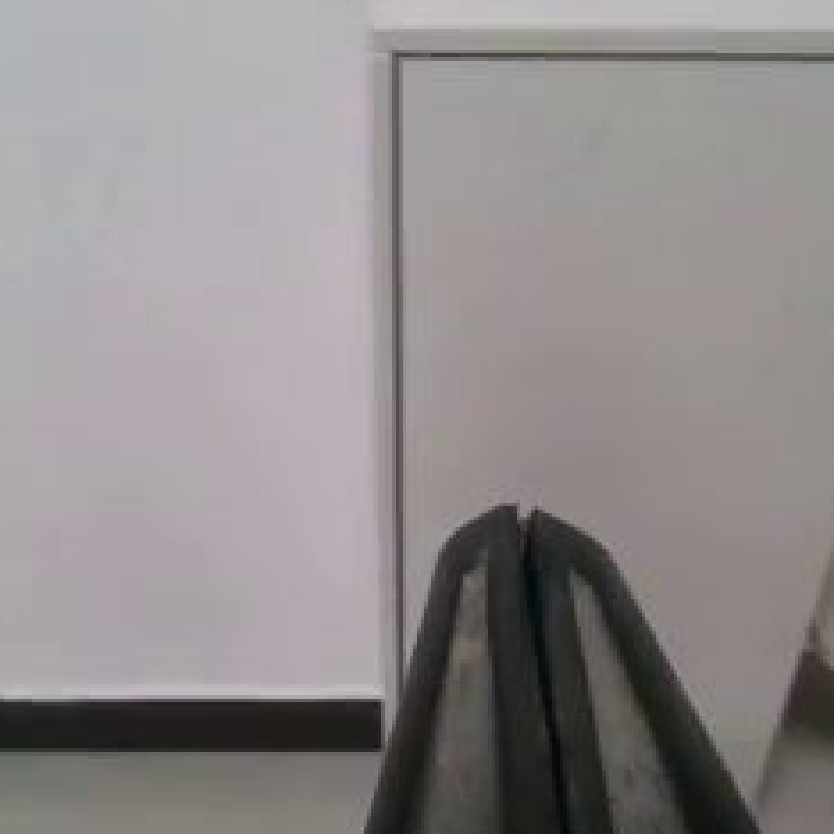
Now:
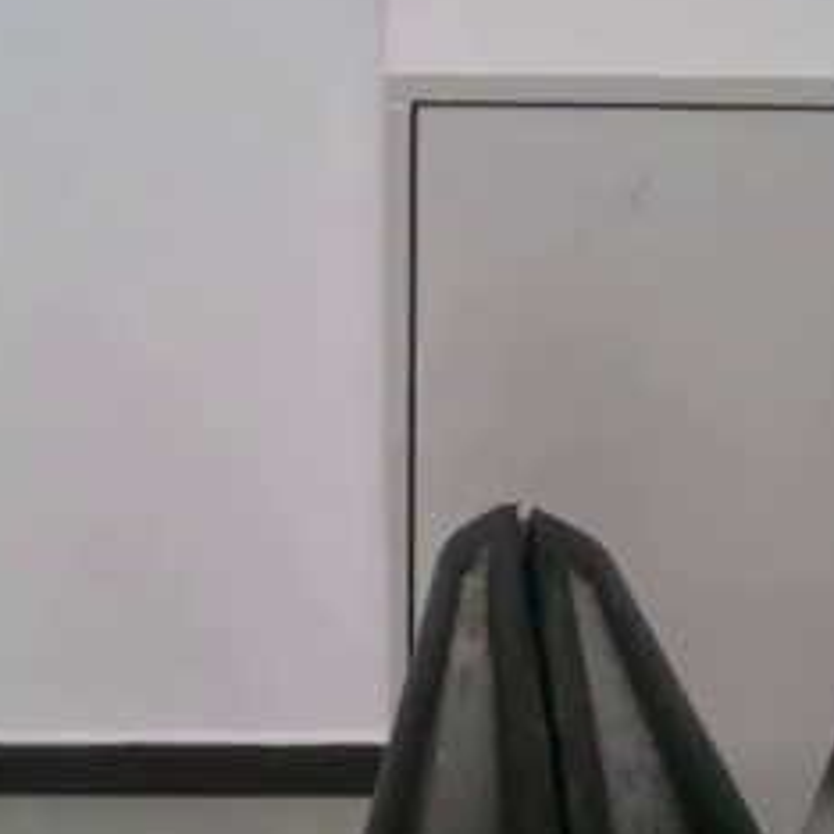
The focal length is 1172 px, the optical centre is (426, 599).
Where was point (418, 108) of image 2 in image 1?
[400, 59]
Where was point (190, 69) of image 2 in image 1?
[193, 46]
